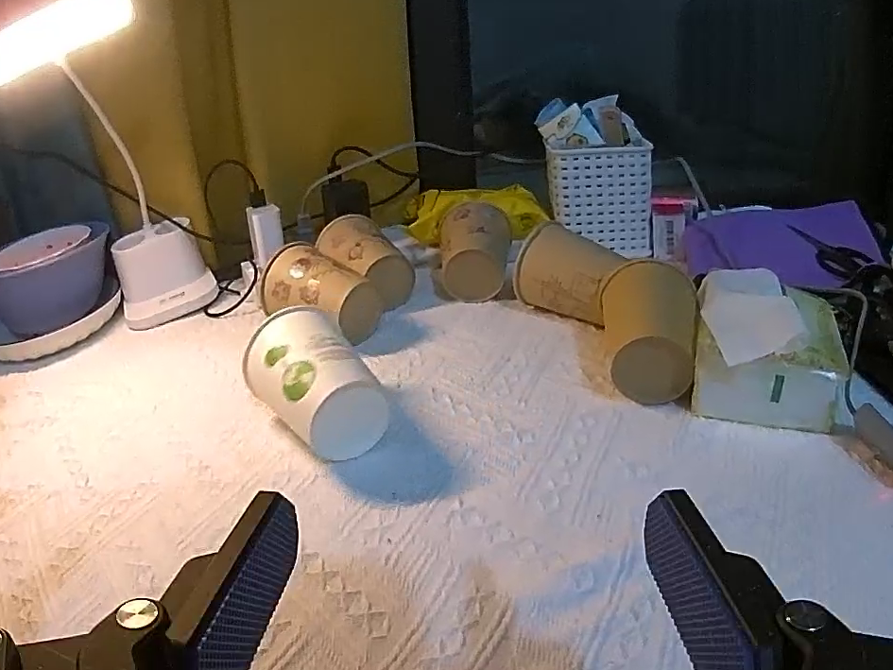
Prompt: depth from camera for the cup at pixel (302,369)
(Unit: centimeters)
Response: 30.7 cm

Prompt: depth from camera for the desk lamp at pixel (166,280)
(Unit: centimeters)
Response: 53.7 cm

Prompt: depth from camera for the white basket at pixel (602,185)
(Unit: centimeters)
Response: 53.2 cm

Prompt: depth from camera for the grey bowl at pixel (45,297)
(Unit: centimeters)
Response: 44.0 cm

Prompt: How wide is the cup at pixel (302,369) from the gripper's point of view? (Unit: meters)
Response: 0.056 m

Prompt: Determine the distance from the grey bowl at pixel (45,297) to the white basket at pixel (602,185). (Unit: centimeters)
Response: 54.3 cm

